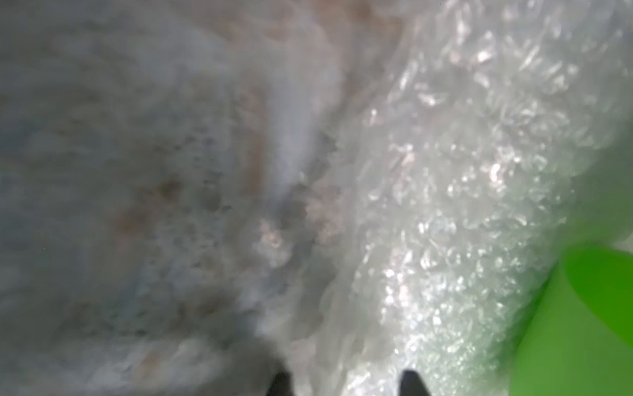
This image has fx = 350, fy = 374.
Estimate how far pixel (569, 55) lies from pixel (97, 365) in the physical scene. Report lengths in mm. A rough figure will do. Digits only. 122
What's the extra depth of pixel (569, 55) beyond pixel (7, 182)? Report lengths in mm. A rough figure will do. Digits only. 25
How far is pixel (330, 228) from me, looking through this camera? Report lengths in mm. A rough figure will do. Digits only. 80
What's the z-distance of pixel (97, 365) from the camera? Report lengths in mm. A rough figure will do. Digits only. 73
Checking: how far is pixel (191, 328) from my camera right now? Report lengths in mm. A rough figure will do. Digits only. 78
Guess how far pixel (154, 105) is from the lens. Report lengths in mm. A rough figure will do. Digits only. 56
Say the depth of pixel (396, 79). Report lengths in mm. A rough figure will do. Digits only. 68
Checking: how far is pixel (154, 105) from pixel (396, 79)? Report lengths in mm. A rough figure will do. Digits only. 44
